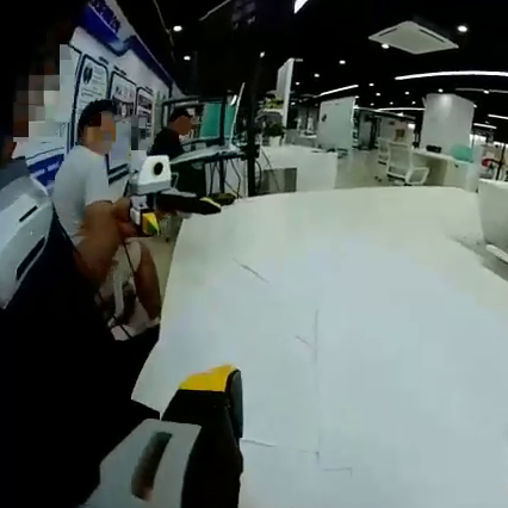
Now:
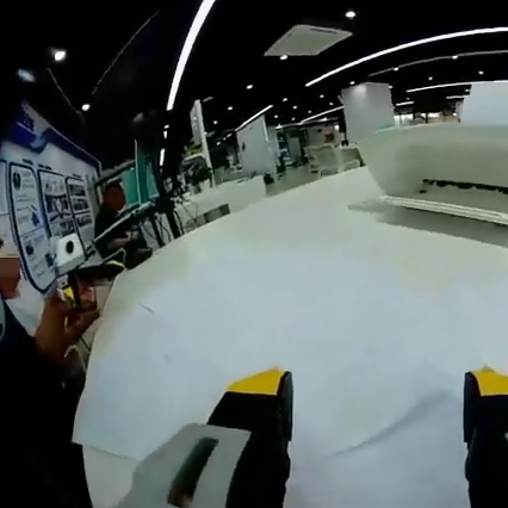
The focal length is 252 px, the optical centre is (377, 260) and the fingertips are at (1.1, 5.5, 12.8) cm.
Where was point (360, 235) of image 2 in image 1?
[459, 269]
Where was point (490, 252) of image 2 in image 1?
out of view
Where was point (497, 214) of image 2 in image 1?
out of view
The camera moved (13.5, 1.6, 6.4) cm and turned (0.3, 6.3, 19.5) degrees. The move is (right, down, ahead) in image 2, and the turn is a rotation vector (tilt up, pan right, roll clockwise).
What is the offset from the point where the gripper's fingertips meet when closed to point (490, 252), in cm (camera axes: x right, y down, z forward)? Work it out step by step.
Same point in image 1: out of view, so can't triangulate
Depth ≈ 27.3 cm
Right of the camera ≈ 13.1 cm
Down from the camera ≈ -1.0 cm
From the fingertips = (right, down, depth) - fingertips = (13.1, -1.0, 27.3) - (1.1, 5.5, 12.8) = (12.0, -6.5, 14.5) cm
Would the fingertips close on that exact spot? no
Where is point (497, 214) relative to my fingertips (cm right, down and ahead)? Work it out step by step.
Same point in image 1: out of view, so can't triangulate
Depth ≈ 29.4 cm
Right of the camera ≈ 15.4 cm
Down from the camera ≈ -6.0 cm
From the fingertips = (right, down, depth) - fingertips = (15.4, -6.0, 29.4) - (1.1, 5.5, 12.8) = (14.3, -11.5, 16.6) cm
Would the fingertips close on that exact spot? no
